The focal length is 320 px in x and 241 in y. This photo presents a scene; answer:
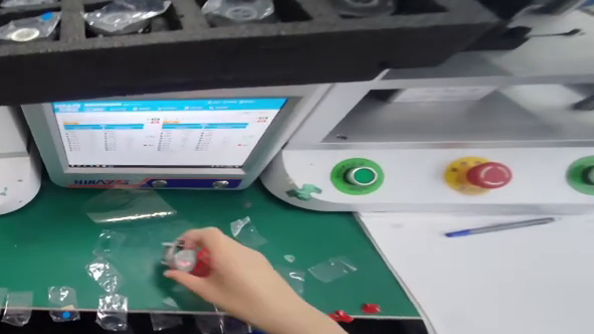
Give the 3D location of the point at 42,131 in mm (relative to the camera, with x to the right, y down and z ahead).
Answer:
(-235, -58, 275)

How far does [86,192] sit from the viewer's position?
39.8 centimetres

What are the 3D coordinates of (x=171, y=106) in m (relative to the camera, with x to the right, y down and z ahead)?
(-0.100, -0.079, 0.308)

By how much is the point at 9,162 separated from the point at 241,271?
0.310m

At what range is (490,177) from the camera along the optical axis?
0.545 m

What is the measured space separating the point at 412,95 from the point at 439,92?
0.028 meters

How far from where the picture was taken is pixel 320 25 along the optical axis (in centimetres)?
22.5

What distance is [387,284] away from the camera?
0.474m

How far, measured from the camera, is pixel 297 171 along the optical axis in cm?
47.3

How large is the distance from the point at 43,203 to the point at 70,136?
16.4cm

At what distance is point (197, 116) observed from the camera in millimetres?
333

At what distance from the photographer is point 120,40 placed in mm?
175

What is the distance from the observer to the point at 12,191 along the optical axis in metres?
0.308

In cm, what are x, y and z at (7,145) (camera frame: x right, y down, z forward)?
(-29.8, -4.2, 28.3)

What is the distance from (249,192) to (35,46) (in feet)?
1.299

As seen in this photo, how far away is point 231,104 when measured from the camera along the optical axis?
332mm
